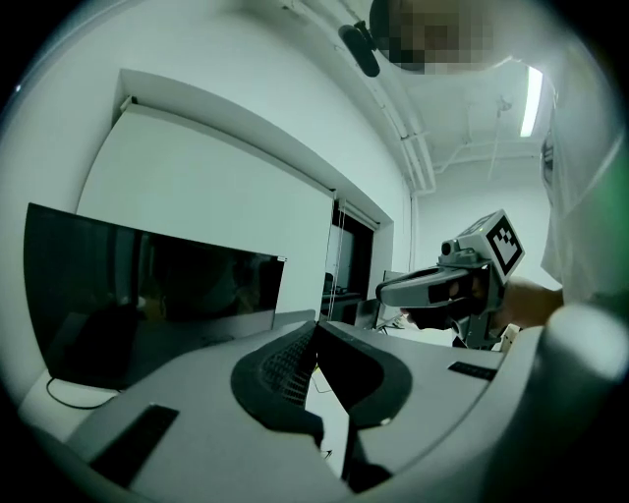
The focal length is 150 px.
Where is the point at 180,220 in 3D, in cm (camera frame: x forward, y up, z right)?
(43.3, 11.0, -49.4)

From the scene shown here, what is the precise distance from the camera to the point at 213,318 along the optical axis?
265mm

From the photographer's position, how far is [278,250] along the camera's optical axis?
0.750m

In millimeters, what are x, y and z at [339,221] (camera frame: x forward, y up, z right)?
(1526, 302, 264)

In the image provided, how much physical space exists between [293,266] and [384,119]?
1.928 meters

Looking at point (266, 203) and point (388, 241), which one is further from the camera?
point (388, 241)

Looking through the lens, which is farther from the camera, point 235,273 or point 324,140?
point 324,140

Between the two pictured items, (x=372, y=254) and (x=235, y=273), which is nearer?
(x=235, y=273)

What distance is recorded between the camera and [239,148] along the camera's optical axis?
1.893 ft

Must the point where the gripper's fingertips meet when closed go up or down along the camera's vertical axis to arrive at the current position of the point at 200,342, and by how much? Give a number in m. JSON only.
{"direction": "down", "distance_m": 0.143}

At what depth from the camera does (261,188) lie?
67.5 centimetres

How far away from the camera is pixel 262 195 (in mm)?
682

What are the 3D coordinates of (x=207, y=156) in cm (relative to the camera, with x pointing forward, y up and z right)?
(48.3, 39.4, -44.6)

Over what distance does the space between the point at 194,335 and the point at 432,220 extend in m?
3.249

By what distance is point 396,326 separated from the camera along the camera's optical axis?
131.0 centimetres

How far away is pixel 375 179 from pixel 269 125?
1.113 m

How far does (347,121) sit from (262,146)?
850mm

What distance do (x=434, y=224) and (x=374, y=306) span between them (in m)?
2.257

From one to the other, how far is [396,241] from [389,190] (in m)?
0.655

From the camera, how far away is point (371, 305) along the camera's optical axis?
1058 millimetres

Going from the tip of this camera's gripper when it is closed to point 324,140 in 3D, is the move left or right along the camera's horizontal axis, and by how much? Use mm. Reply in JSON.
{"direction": "right", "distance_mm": 58}

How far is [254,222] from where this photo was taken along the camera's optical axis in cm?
65.3

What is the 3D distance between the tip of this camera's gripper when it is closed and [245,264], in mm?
271

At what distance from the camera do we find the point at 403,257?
2002 millimetres

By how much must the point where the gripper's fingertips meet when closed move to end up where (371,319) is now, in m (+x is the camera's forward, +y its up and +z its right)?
(0.943, -0.490, 0.433)

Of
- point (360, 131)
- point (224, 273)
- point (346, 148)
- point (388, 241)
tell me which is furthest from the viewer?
point (388, 241)

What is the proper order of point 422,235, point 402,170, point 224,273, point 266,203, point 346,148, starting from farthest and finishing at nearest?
point 422,235, point 402,170, point 346,148, point 266,203, point 224,273
